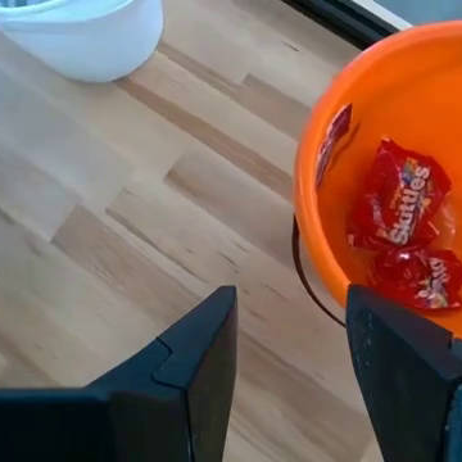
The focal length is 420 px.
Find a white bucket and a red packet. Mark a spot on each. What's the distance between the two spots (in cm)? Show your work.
White bucket: pixel (91, 37), depth ≈ 26.7 cm
Red packet: pixel (397, 205), depth ≈ 30.3 cm
Offset in the image plane ≈ 23.5 cm
Depth offset = 30.3 - 26.7 = 3.6 cm
Total distance = √(offset in the image plane² + depth offset²) = √(23.5² + 3.6²) = 23.8 cm
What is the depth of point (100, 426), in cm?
3.4
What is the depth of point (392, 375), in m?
0.078
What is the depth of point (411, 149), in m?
0.301
